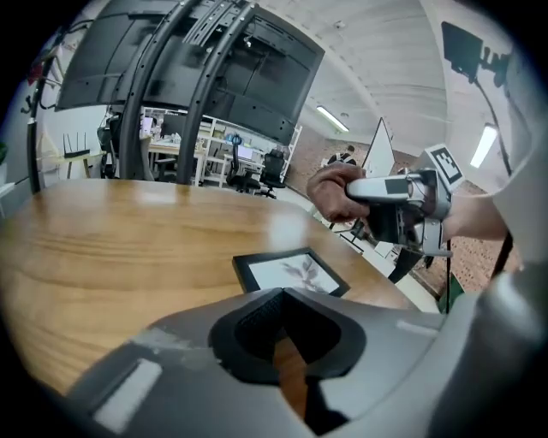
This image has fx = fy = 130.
The spot at <223, 265> is at a depth of 16 cm.
Taking depth into account, the spot at <244, 245> and the spot at <207, 155> are 287 cm apart.
The camera is separated from the spot at <207, 155> by 229 cm.
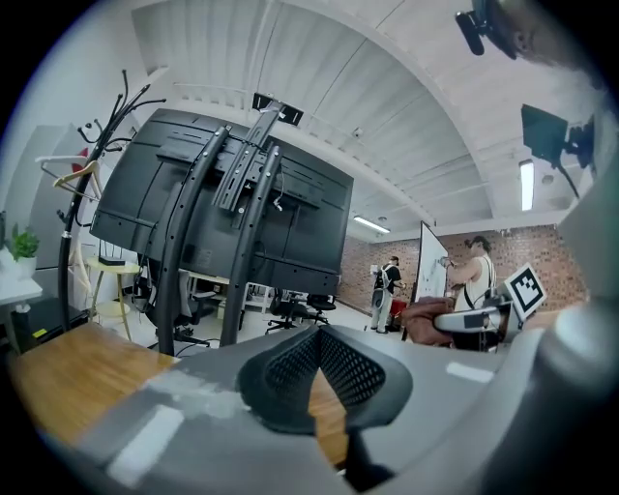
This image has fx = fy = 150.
The spot at <423, 304> is at a depth of 20 cm.
Taking depth into account, the spot at <407, 286> and the spot at <256, 223> are 370 cm apart.
The camera is separated from the spot at <445, 254> by 143 cm.
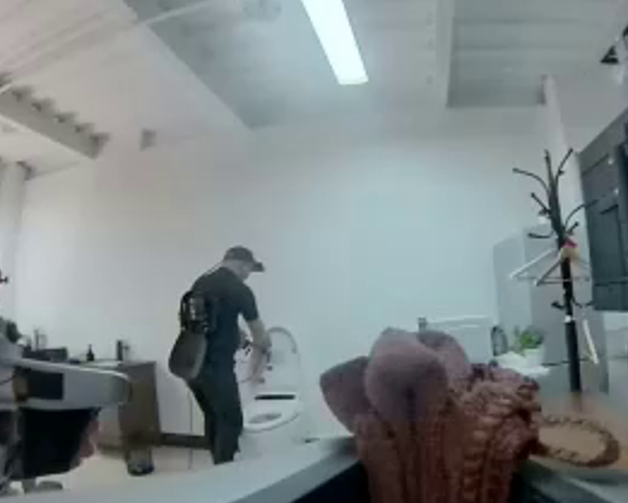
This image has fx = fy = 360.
The spot at <126, 246> is at a depth of 345 cm.
Taking depth into account, the spot at <126, 246> and the spot at <143, 225> are 26 cm apart.
The camera is separated from the spot at <270, 145> by 317 cm.
